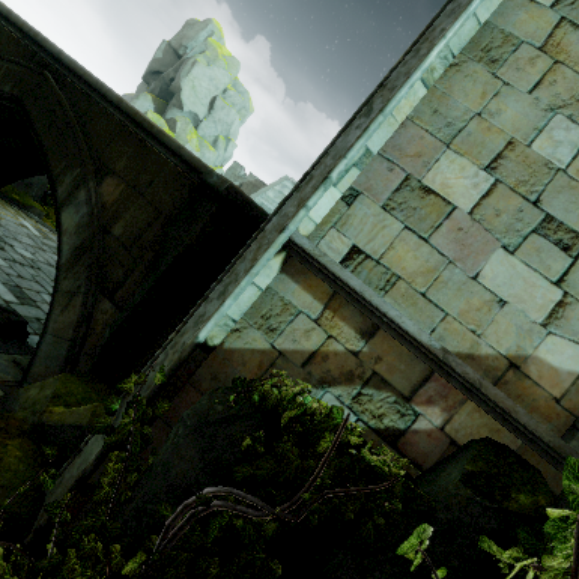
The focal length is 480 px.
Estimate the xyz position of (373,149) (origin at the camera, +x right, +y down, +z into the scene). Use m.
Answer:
(0.91, -1.47, 5.13)

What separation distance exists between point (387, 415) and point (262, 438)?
1.43 metres

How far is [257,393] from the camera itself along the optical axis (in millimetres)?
4187

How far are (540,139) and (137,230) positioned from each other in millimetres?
6367

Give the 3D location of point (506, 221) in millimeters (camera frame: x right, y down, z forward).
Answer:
(2170, -672, 4702)

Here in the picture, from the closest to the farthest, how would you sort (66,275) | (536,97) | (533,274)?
(533,274) → (536,97) → (66,275)

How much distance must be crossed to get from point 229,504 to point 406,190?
11.3 ft

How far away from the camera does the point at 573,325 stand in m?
4.37

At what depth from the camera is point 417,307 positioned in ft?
15.6

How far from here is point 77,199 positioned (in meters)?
8.76

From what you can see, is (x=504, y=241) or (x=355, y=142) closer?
(x=504, y=241)

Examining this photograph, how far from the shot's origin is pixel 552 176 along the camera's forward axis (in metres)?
4.68

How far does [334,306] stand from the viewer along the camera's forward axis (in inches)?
195

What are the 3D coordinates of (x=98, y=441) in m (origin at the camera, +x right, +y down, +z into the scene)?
(-2.05, 1.66, 5.30)

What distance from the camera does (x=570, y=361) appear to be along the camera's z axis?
14.2 ft

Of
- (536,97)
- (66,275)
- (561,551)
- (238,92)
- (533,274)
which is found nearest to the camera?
(561,551)

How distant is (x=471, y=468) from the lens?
3.92 m

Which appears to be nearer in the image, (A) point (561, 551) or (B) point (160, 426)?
(A) point (561, 551)

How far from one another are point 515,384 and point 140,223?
656 centimetres

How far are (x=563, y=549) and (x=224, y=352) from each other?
3556mm

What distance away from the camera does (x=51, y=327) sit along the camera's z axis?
8414mm

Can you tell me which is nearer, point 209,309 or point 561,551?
point 561,551

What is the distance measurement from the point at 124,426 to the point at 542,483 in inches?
151
